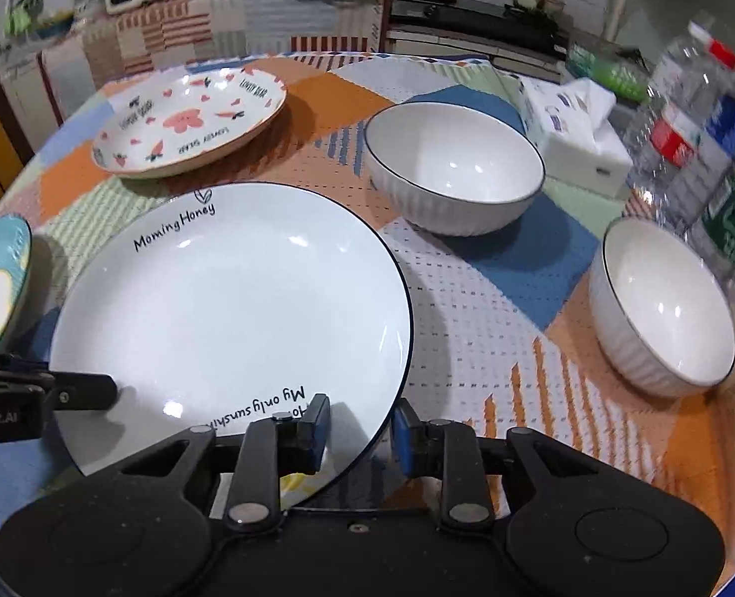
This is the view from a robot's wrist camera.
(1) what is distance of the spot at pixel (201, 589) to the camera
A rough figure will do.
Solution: Its depth is about 4 cm.
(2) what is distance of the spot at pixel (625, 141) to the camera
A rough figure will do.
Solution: Its depth is about 34 cm.
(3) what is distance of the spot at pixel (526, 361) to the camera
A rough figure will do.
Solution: Its depth is about 20 cm.
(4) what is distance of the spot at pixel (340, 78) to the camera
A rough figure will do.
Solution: Its depth is about 40 cm.
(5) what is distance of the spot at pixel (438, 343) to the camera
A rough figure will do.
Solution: Its depth is about 21 cm.
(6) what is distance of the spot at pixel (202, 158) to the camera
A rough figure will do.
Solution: Its depth is about 25 cm.
